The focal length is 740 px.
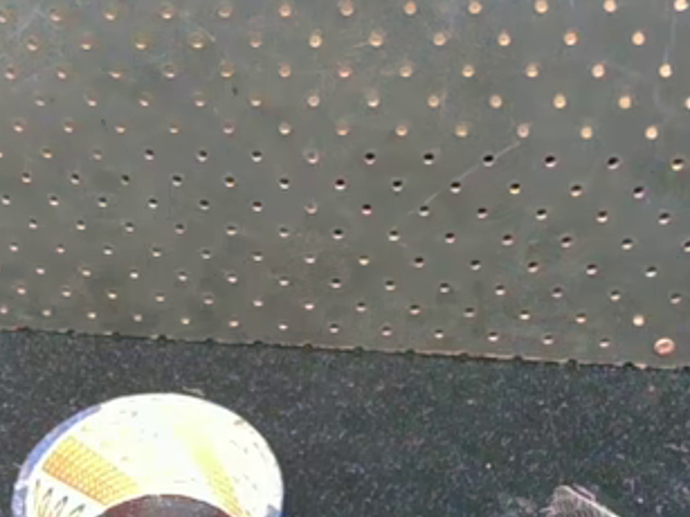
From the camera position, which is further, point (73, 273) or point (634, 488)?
point (73, 273)

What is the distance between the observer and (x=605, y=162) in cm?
34.0

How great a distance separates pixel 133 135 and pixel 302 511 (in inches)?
7.28

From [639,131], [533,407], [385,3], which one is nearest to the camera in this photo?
[385,3]

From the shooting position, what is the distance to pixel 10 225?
360mm

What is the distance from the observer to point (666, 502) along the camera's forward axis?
312 mm

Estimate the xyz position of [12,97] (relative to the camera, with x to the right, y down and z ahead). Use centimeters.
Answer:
(-15.8, -7.7, 33.1)

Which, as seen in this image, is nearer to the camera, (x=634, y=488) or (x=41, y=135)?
(x=634, y=488)

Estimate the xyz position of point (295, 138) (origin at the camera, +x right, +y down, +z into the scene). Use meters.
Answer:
(-0.024, -0.055, 0.338)

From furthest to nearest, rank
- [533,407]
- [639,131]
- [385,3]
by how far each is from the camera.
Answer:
[533,407]
[639,131]
[385,3]

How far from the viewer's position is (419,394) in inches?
14.13

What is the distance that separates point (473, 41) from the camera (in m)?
0.318

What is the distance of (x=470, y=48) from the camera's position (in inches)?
12.57

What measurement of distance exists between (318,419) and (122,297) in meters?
0.123

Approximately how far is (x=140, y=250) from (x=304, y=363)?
0.331 feet

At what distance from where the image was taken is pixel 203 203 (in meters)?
0.353

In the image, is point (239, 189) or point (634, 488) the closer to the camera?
point (634, 488)

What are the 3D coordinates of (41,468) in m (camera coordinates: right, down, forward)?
(-0.106, 0.074, 0.242)

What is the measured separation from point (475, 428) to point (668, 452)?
0.077m

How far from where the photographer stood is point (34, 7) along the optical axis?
31.3 cm

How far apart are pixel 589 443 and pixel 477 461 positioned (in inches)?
2.00

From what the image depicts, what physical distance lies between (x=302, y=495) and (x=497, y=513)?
0.076 metres

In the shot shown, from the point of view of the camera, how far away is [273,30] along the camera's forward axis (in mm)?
317
